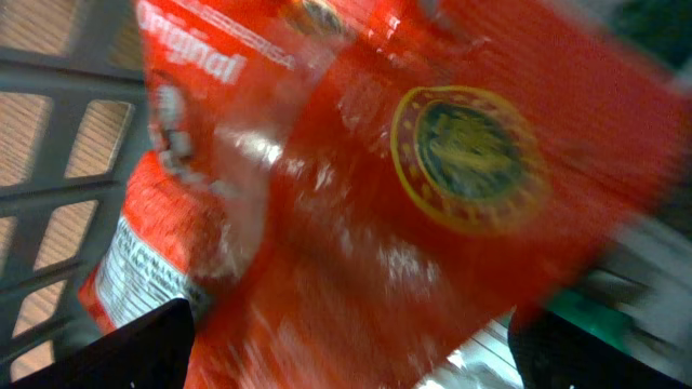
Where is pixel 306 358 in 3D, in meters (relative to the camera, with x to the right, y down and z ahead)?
(-0.010, 0.039, 0.084)

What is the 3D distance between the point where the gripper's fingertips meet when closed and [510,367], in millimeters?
54

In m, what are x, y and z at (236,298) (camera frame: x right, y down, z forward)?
(-0.029, 0.027, 0.089)

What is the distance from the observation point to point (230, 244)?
0.088 metres

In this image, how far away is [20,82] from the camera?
69 millimetres

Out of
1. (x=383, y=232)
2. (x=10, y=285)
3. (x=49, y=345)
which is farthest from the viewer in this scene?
(x=49, y=345)

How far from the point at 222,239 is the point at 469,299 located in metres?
0.061

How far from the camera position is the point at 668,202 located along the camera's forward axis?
8.6cm

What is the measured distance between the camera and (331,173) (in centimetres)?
7.9

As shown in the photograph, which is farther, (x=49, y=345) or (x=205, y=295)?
(x=49, y=345)

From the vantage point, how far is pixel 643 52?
8.2 centimetres

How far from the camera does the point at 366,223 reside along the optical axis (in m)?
0.078

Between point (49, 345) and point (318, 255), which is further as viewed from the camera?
point (49, 345)

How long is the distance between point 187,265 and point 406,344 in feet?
0.190

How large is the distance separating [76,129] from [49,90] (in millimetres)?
14

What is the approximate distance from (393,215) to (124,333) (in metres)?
0.061

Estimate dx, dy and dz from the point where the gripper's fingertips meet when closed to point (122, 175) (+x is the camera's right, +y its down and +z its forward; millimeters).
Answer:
(-69, -40, 13)

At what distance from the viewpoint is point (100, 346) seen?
6.6 cm

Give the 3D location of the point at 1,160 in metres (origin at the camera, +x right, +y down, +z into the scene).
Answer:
(-0.099, -0.010, 0.100)

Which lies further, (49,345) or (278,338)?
(49,345)

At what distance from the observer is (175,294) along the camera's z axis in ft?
0.306

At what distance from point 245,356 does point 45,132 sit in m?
0.071

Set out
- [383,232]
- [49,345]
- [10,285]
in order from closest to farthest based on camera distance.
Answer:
[383,232] → [10,285] → [49,345]

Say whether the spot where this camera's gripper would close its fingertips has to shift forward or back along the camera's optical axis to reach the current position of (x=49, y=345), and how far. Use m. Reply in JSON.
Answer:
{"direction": "forward", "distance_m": 0.034}

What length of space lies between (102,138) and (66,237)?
36 mm

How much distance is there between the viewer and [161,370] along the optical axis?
0.082 meters

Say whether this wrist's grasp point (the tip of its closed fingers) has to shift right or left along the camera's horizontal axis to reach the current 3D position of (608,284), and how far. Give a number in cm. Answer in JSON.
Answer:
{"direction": "right", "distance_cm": 7.1}
